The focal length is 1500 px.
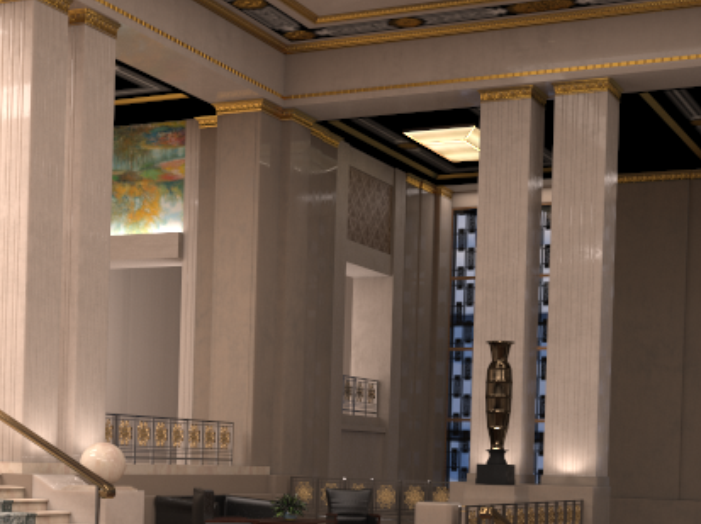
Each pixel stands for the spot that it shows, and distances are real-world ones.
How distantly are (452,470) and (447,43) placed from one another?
985 centimetres

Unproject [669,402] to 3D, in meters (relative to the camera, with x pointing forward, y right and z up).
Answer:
(26.55, 5.47, -2.47)

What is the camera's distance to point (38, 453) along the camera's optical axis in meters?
16.3

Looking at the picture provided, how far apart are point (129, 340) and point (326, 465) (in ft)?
22.8

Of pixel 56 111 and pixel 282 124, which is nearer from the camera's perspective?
pixel 56 111

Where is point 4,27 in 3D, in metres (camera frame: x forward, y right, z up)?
(16.76, -3.84, 2.59)

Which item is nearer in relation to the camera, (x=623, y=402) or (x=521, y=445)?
(x=521, y=445)

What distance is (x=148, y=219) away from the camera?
23.3 meters

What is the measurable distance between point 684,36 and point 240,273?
665 centimetres

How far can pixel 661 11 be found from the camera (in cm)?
2047

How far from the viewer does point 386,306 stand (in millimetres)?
26684

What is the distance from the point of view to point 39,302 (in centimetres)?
1647

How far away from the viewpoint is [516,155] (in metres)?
21.1

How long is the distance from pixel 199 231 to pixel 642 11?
274 inches

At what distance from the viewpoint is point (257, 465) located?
21.4 meters

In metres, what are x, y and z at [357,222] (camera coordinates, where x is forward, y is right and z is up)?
(25.40, 0.09, 0.63)

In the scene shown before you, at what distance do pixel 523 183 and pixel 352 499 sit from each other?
4.86 m

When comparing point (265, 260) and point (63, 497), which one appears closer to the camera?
point (63, 497)

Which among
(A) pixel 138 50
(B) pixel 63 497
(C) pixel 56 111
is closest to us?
(B) pixel 63 497

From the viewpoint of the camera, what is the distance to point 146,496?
18.4 metres

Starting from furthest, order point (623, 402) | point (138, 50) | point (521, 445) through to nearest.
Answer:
1. point (623, 402)
2. point (521, 445)
3. point (138, 50)

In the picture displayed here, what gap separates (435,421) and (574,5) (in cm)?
984

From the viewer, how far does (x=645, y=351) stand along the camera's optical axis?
26.8 m
